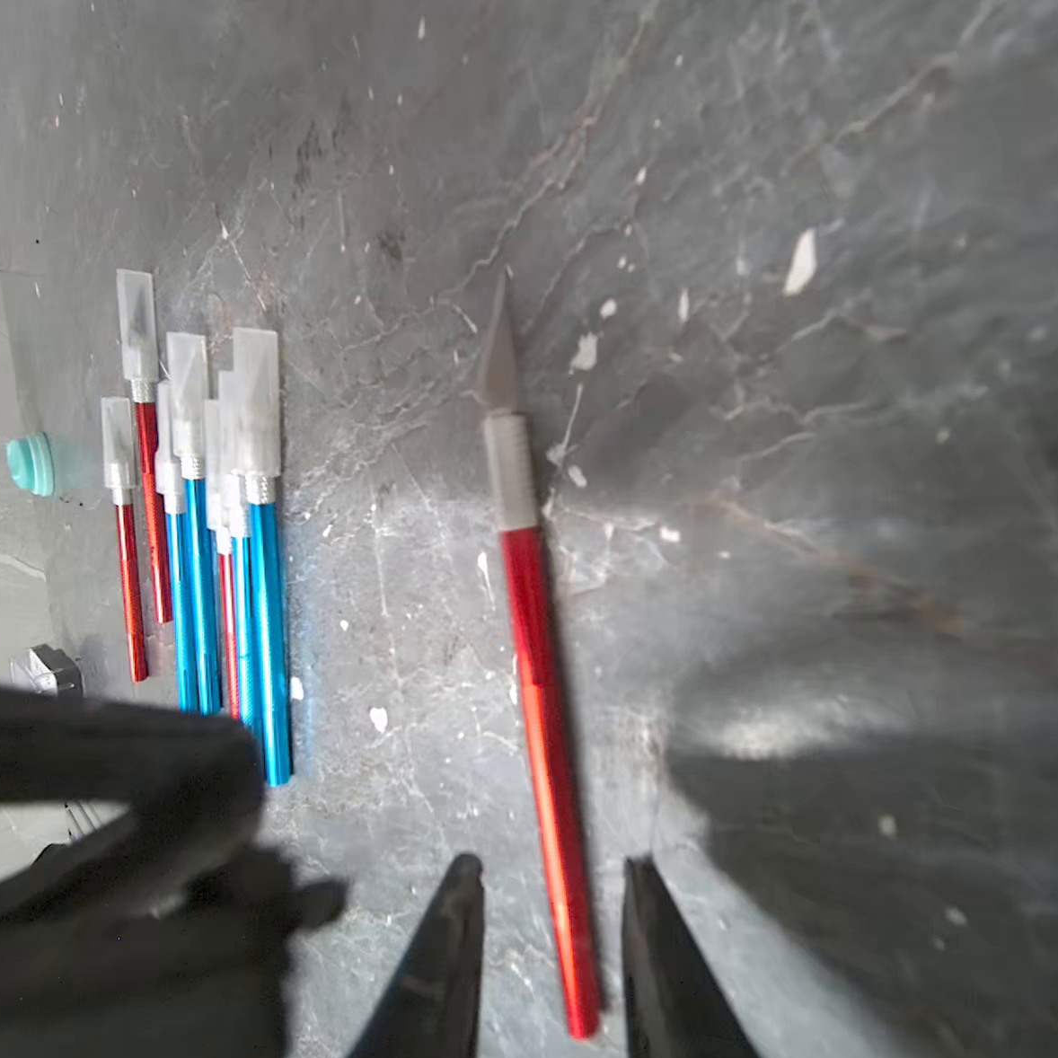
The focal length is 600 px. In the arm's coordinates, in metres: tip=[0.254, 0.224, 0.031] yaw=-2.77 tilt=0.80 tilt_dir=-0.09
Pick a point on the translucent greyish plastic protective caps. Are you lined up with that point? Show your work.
Translucent greyish plastic protective caps: at (256, 392)
Spot straight below the gripper: (642, 822)
Gap right in the image ≈ -0.129 m
Gap up in the image ≈ 0.078 m
Image right, in the arm's axes = (cos(yaw), sin(yaw)) = (cos(-2.77), sin(-2.77)) = (-0.932, -0.363)
Image up, in the arm's axes = (-sin(yaw), cos(yaw)) = (0.363, -0.932)
Move = gap right · image right + gap up · image up = -0.129 · (-0.932, -0.363) + 0.078 · (0.363, -0.932) = (0.149, -0.026) m
New position = tip + move = (0.254, 0.224) + (0.149, -0.026) = (0.403, 0.198) m
Distance to move = √(0.149² + (-0.026)²) = 0.151 m
Lined up (within 0.02 m)? 0.151 ≥ 0.02, so no
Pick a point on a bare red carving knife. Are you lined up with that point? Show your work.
Bare red carving knife: at (540, 652)
Spot straight below the gripper: (642, 822)
Gap right in the image ≈ -0.023 m
Gap up in the image ≈ 0.026 m
Image right, in the arm's axes = (cos(yaw), sin(yaw)) = (cos(-2.77), sin(-2.77)) = (-0.932, -0.363)
Image up, in the arm's axes = (-sin(yaw), cos(yaw)) = (0.363, -0.932)
Move = gap right · image right + gap up · image up = -0.023 · (-0.932, -0.363) + 0.026 · (0.363, -0.932) = (0.031, -0.016) m
New position = tip + move = (0.254, 0.224) + (0.031, -0.016) = (0.285, 0.208) m
Distance to move = √(0.031² + (-0.016)²) = 0.035 m
Lined up (within 0.02 m)? 0.035 ≥ 0.02, so no
